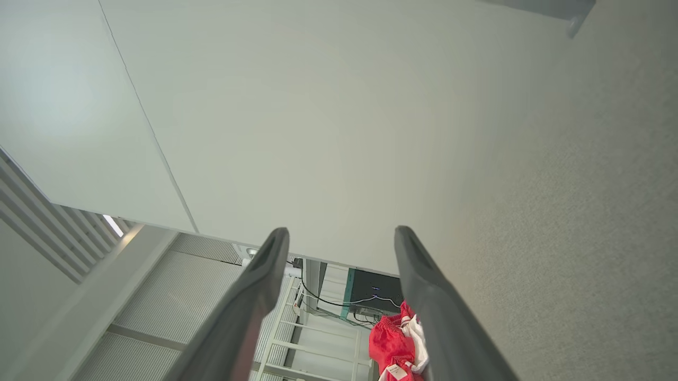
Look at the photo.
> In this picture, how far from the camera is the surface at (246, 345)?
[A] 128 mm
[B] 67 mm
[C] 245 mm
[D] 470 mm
B
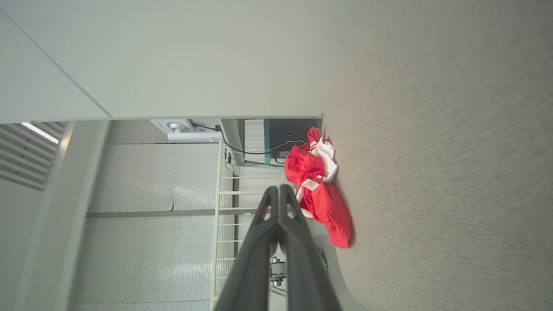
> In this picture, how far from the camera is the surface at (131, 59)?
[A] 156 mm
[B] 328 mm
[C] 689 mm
C
